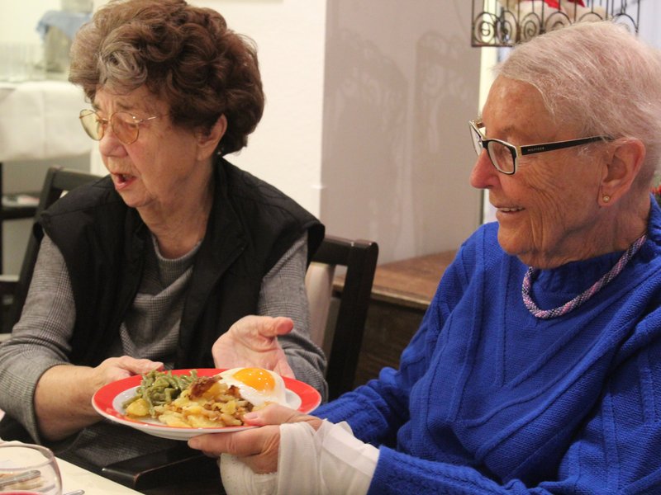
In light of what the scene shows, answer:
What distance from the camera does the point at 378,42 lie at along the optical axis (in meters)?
2.84

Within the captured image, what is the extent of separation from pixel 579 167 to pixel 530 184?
0.07 metres

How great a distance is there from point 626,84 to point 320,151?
1.52 m

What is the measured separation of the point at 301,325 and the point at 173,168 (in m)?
0.41

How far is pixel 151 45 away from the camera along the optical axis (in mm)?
1747

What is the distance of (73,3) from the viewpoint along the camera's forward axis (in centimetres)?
411

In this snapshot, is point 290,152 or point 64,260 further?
point 290,152

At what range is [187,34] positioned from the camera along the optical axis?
177cm

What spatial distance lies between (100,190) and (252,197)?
0.32 meters

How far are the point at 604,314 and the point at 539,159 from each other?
9.8 inches

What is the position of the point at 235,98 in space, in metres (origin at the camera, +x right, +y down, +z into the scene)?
(-0.19, -0.30, 1.85)

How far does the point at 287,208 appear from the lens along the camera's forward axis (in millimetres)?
1907

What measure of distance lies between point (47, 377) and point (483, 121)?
0.91 m

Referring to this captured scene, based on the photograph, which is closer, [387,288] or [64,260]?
[64,260]

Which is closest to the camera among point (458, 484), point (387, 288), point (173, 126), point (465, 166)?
point (458, 484)

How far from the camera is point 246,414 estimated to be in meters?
1.32

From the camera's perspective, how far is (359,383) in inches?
108

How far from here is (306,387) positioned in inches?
60.9

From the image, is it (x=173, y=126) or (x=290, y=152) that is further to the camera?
(x=290, y=152)

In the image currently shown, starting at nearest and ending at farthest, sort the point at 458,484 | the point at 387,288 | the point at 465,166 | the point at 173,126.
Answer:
1. the point at 458,484
2. the point at 173,126
3. the point at 387,288
4. the point at 465,166

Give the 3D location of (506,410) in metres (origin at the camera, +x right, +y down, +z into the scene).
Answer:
(0.27, 0.25, 1.38)

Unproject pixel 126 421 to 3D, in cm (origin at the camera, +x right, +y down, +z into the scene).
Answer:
(-29, 25, 131)

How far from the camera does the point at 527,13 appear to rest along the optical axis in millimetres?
2734
